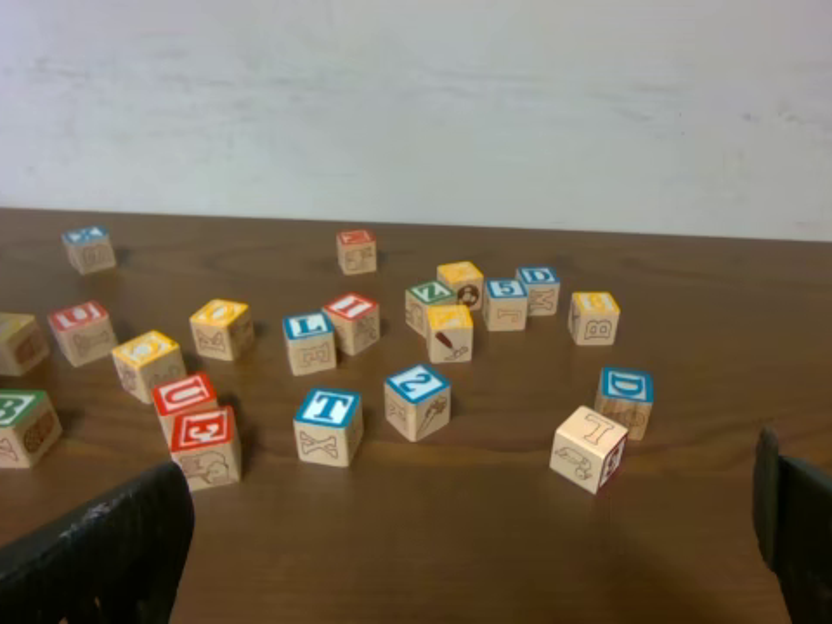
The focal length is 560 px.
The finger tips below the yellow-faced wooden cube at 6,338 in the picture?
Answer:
Yes.
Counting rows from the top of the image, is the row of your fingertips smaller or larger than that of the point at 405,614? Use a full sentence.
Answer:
The row number is smaller for the fingertips.
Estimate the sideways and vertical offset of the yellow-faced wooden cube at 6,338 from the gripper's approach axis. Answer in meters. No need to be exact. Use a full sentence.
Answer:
In the end effector's frame, pointing the fingers straight at the yellow-faced wooden cube at 6,338 calls for a shift of 0.30 meters to the left and 0.09 meters down.
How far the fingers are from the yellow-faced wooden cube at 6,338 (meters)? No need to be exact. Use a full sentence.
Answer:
The yellow-faced wooden cube at 6,338 lies roughly 0.40 meters from the fingertips.
